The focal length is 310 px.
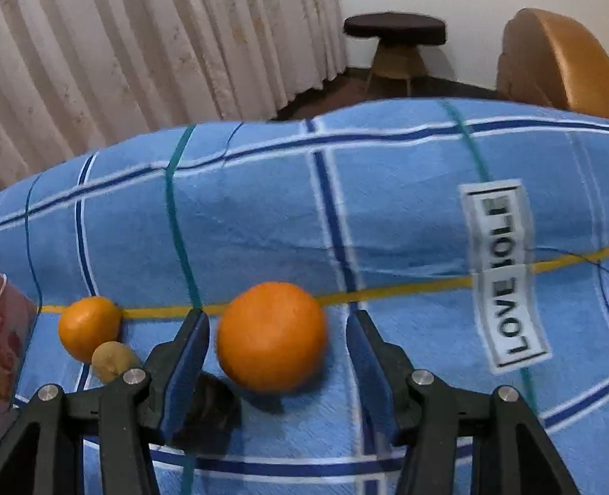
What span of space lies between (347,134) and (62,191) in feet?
0.63

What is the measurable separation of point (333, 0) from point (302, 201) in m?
2.23

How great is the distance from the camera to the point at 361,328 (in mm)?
102

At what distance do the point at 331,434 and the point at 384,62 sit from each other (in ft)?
6.04

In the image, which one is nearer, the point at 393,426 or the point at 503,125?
the point at 393,426

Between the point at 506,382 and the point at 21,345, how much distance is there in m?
0.30

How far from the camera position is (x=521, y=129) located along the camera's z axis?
126 mm

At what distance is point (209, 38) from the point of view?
100.9cm

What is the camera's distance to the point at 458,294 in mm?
133

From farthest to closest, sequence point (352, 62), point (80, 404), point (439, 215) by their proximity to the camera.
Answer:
1. point (352, 62)
2. point (439, 215)
3. point (80, 404)

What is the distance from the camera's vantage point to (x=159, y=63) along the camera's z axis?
0.93 meters

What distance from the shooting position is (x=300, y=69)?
65.61 inches

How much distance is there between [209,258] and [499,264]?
14.1 centimetres

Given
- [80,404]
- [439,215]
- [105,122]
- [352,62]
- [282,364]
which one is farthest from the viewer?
[352,62]

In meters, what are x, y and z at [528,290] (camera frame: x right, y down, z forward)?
(0.116, 0.023, 0.127)

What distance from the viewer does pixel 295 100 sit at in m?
1.83

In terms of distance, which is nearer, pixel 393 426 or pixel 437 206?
pixel 393 426

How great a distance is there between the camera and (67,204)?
0.528 ft

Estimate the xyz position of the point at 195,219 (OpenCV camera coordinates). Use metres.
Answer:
(-0.052, -0.013, 0.141)

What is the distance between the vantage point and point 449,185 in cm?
12.6

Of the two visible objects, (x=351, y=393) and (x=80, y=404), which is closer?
(x=80, y=404)

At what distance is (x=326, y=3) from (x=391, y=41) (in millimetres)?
614

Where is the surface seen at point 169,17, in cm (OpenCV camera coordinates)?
(-47.4, -84.3, 81.2)
